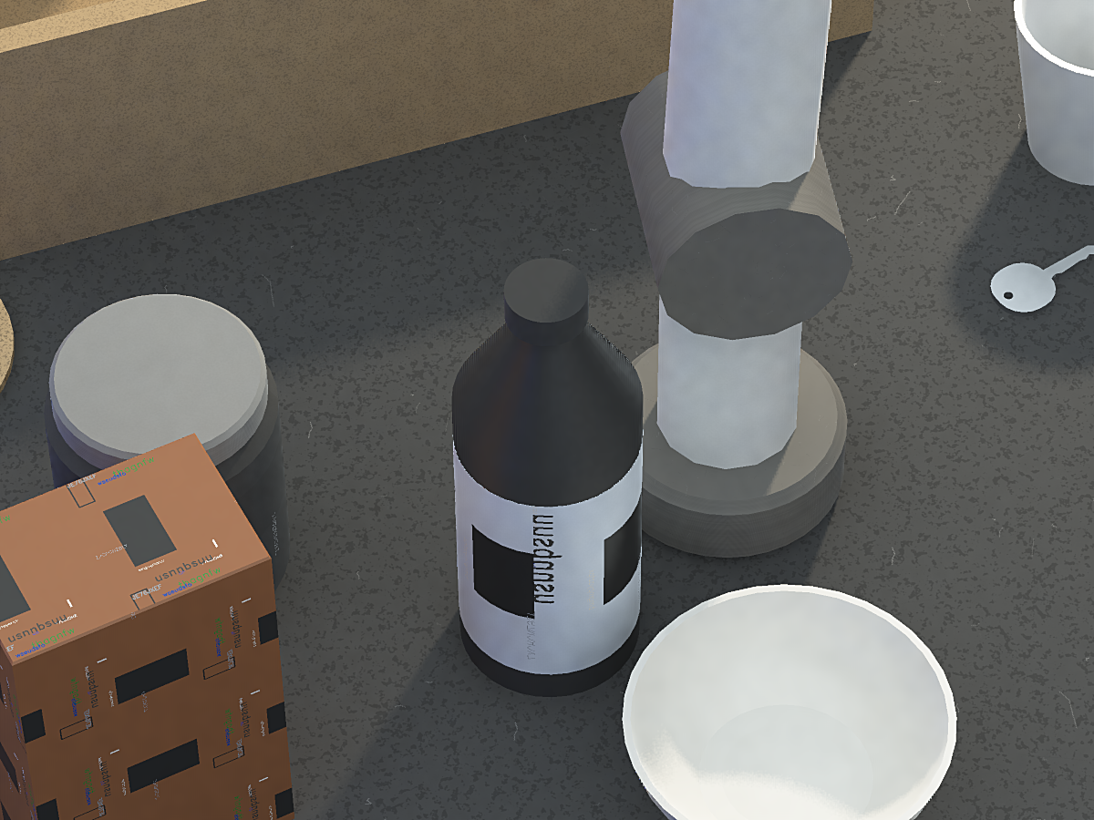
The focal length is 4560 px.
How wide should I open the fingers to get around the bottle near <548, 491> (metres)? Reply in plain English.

0.07 meters, roughly.

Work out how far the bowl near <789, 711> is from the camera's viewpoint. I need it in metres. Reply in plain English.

Somewhere near 1.73 meters.

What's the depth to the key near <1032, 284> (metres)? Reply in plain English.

I'd say 1.87 meters.

